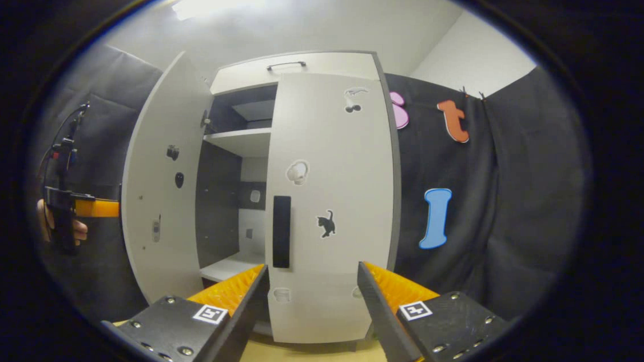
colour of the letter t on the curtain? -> Reddish orange
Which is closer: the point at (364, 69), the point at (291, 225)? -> point at (291, 225)
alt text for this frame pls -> Fisheye gripper view of a white cabinet with stickers on its doors, in front of dark curtains with colourful letters on the right.
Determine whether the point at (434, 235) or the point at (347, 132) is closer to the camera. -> point at (347, 132)
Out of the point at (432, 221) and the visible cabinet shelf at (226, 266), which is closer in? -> visible cabinet shelf at (226, 266)
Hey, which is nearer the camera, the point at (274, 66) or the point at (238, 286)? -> point at (238, 286)
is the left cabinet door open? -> Yes, the left door is swung open.
